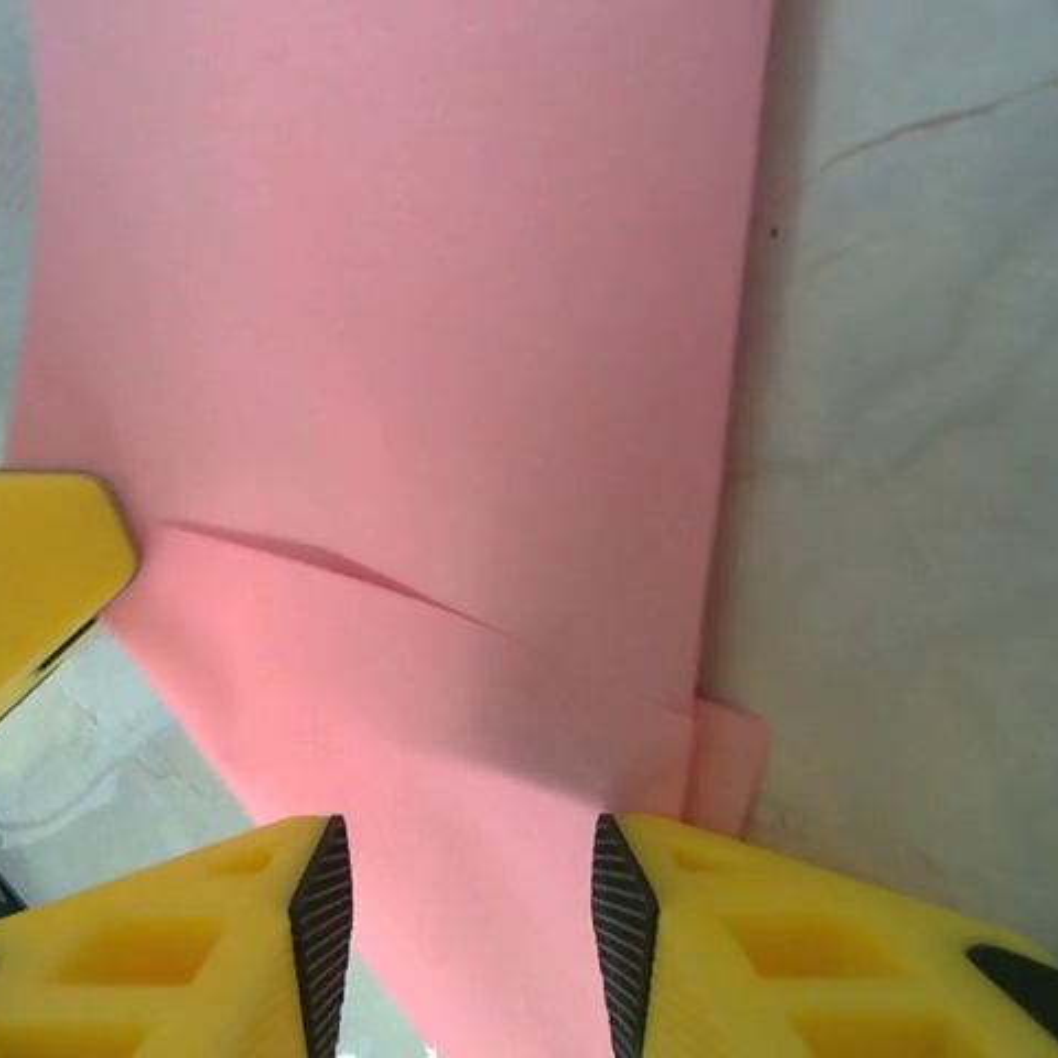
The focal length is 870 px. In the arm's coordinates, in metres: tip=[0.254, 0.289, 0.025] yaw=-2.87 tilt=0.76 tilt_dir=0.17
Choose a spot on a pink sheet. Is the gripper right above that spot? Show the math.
Pink sheet: at (386, 287)
Where the gripper would land: (558, 790)
Error right in the image ≈ -0.025 m
Error up in the image ≈ 0.056 m
Image right, in the arm's axes = (cos(yaw), sin(yaw)) = (cos(-2.87), sin(-2.87)) = (-0.963, -0.268)
Image up, in the arm's axes = (-sin(yaw), cos(yaw)) = (0.268, -0.963)
Move = error right × image right + error up × image up = -0.025 × (-0.963, -0.268) + 0.056 × (0.268, -0.963) = (0.039, -0.047) m
Goal = tip + move = (0.254, 0.289) + (0.039, -0.047) = (0.293, 0.242) m
Length of the move = √(0.039² + (-0.047)²) = 0.061 m
Lined up (within 0.02 m)? 0.061 ≥ 0.02, so no
